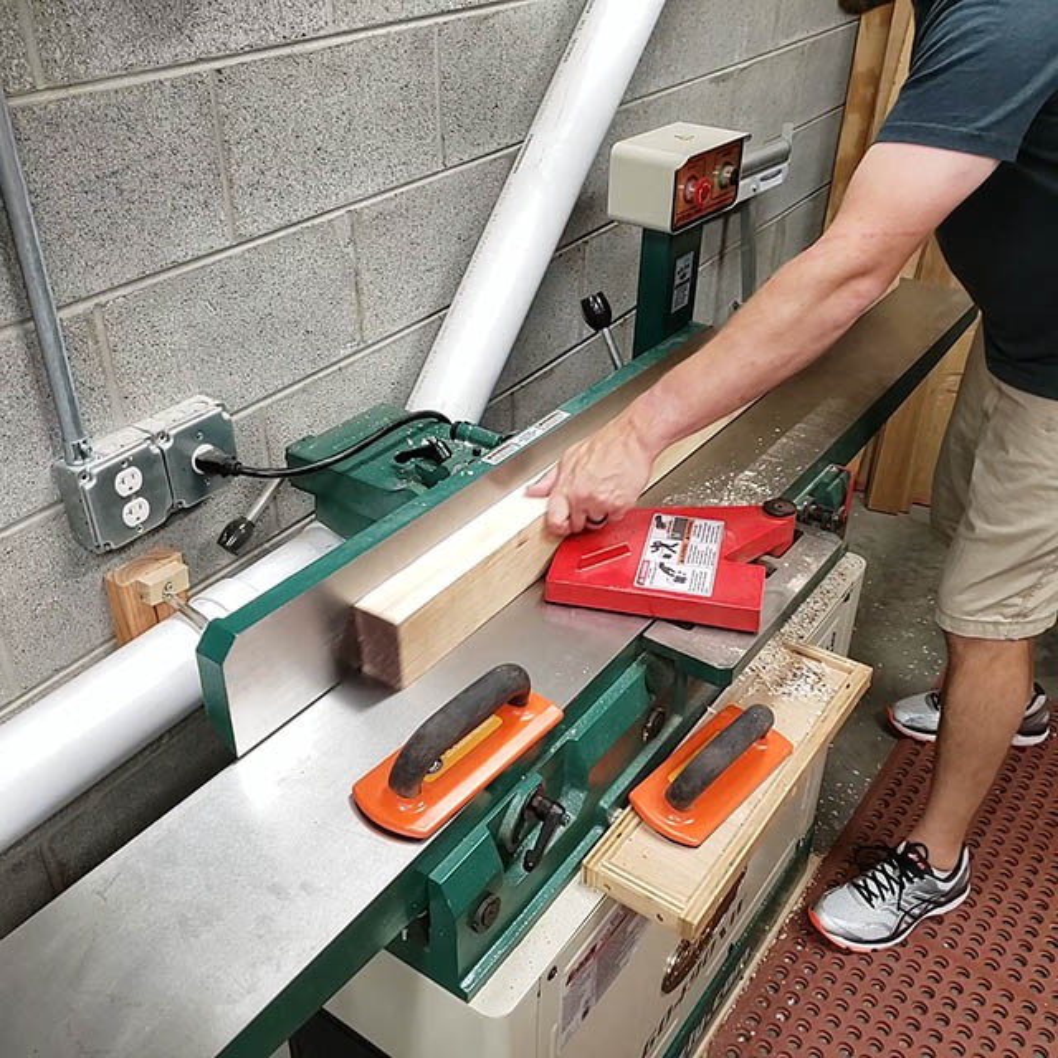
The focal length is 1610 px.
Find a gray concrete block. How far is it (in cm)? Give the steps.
Pixel: (238, 321)
Edges: (116, 371), (354, 278)
Span in pixels = √((354 − 116)² + (371 − 278)²) = 256 px
Actual span ≈ 30.9 cm
Distance = focal length × actual span ÷ span in pixels = 1610 × 30.9 ÷ 256 = 194.3 cm
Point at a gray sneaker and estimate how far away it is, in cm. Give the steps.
Pixel: (929, 718)
Edges: (890, 716), (1050, 721)
Span in pixels = √((1050 − 890)² + (721 − 716)²) = 160 px
Actual span ≈ 29.5 cm
Distance = focal length × actual span ÷ span in pixels = 1610 × 29.5 ÷ 160 = 296.8 cm
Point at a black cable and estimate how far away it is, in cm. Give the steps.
Pixel: (311, 468)
Edges: (199, 471), (450, 422)
Span in pixels = √((450 − 199)² + (471 − 422)²) = 256 px
Actual span ≈ 30.7 cm
Distance = focal length × actual span ÷ span in pixels = 1610 × 30.7 ÷ 256 = 193.1 cm
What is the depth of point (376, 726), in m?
1.663
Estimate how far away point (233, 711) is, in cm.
160.9
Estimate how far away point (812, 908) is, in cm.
257.4
